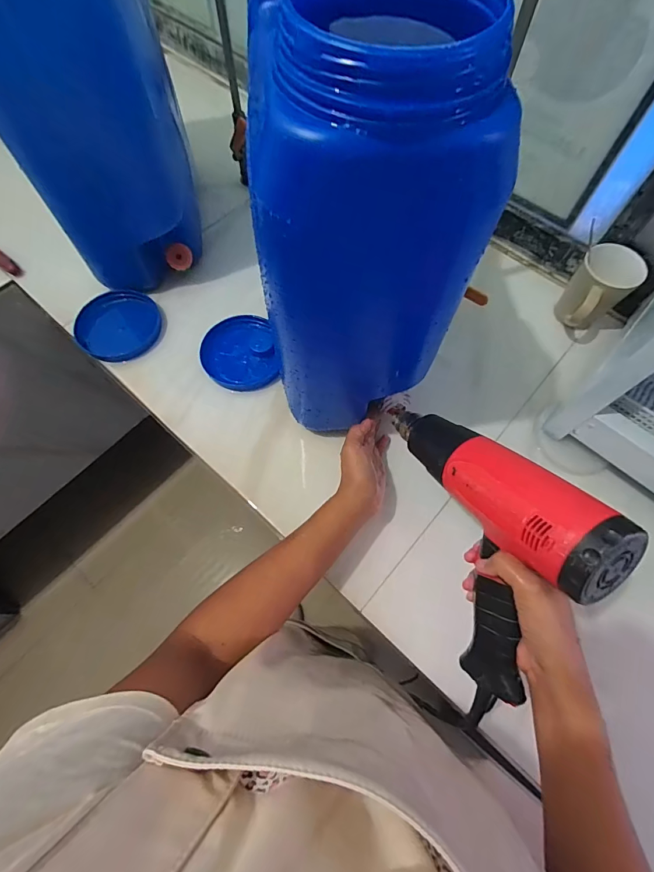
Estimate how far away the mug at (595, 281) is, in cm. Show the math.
Opposite edges: (559, 322), (632, 249)
Actual span ≈ 15.0 cm
Span in the image = √((632 − 559)² + (322 − 249)²) = 103 px
Focal length ≈ 390 px
Distance from the camera = focal length × actual span / span in the image = 390 × 15.0 / 103 = 56.8 cm
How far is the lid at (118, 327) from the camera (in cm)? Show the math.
Opposite edges: (73, 327), (164, 327)
Actual span ≈ 13.7 cm
Span in the image = 164 − 73 = 91 px
Distance from the camera = focal length × actual span / span in the image = 390 × 13.7 / 91 = 58.7 cm
